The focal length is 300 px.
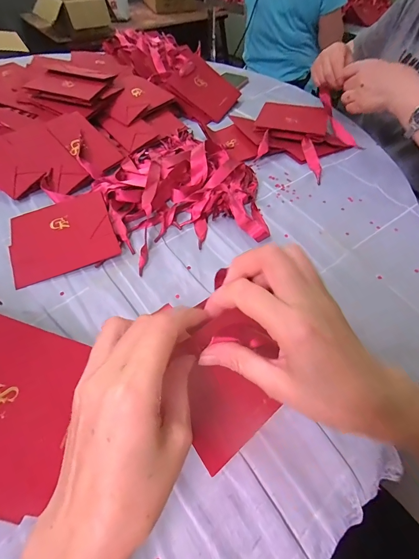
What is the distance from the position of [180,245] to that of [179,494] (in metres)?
0.30

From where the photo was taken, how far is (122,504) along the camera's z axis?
13.5 centimetres

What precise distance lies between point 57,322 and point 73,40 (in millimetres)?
2679

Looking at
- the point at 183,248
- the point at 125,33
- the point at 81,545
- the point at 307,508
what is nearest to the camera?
the point at 81,545

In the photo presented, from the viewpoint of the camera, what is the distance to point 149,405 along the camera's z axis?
143 mm

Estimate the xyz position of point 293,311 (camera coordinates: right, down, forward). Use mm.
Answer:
(48, 18, 172)

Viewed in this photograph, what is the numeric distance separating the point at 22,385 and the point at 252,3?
1566 mm

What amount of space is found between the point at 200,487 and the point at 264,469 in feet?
0.19

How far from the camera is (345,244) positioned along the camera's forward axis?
1.444ft

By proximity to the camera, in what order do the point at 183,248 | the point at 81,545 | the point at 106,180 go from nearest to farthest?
the point at 81,545, the point at 183,248, the point at 106,180

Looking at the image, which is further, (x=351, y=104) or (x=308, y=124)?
(x=308, y=124)

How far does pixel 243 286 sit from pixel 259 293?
11mm

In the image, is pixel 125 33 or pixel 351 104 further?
pixel 125 33

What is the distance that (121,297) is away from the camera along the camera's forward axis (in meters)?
0.38

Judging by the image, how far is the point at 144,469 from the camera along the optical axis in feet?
0.46

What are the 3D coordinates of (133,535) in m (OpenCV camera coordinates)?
(-0.034, 0.116, 0.137)

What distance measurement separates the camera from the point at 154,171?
19.23 inches

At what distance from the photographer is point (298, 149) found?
58.1 centimetres

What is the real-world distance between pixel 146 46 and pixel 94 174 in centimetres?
41.3

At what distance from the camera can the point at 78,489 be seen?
0.466 feet

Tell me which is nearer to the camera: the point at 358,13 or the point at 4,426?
the point at 4,426

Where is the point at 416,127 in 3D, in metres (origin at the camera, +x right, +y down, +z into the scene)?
(0.334, -0.245, 0.490)

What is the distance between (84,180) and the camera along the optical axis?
0.51m
